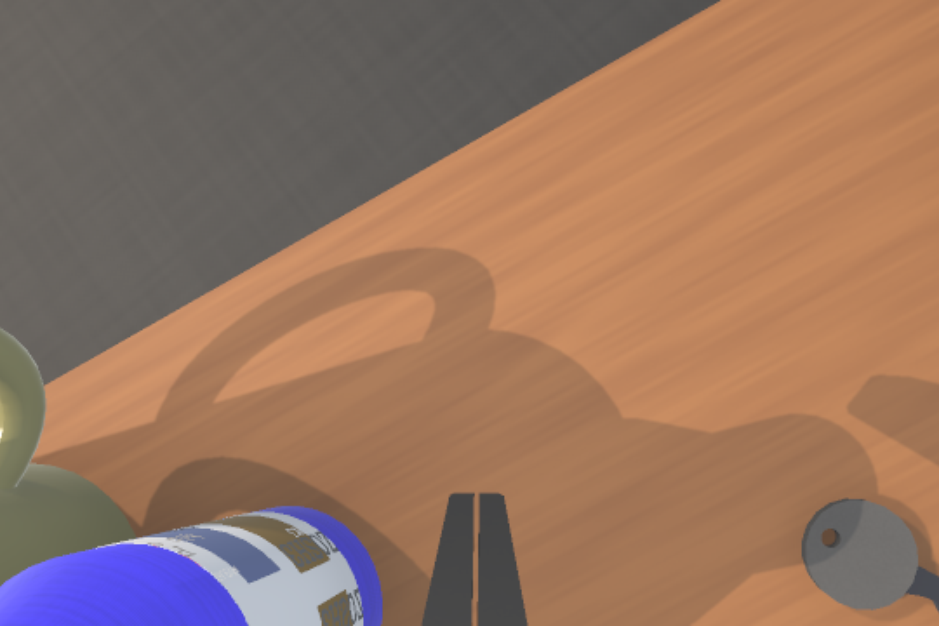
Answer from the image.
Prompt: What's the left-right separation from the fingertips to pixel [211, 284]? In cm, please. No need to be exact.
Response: 7 cm to the left.

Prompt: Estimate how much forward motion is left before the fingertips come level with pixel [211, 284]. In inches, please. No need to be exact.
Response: Around 4 in.

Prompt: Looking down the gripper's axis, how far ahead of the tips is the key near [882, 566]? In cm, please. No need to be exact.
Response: Around 3 cm.

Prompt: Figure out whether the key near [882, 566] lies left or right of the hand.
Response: Right.

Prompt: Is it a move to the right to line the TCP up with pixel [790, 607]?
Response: Yep.

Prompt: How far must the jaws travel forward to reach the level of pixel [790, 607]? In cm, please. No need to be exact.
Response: Around 3 cm.

